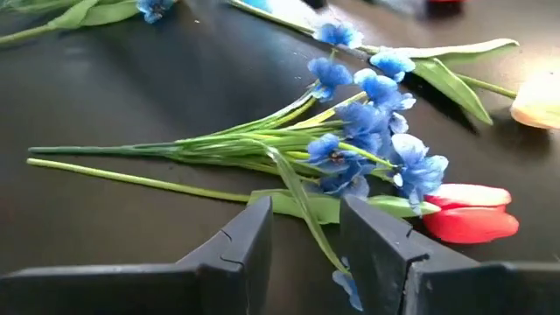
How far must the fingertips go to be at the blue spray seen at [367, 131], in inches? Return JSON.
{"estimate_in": 3.3}
